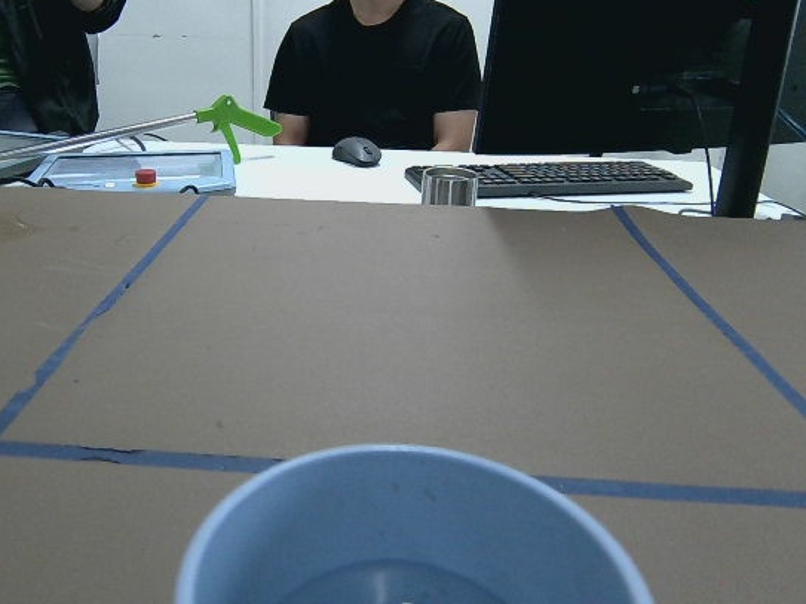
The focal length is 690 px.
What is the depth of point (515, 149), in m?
0.73
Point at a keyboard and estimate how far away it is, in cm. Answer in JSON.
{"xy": [549, 177], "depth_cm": 109.7}
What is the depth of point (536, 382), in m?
0.37
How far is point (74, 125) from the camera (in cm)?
171.0
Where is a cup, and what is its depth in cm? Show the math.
Position in the image: (352, 523)
Endpoints: (202, 524), (598, 524)
Span in the image = 598 - 202 = 396 px
Physical span ≈ 10.2 cm
Depth = focal length · physical span / span in the image = 690 · 10.2 / 396 = 17.8 cm
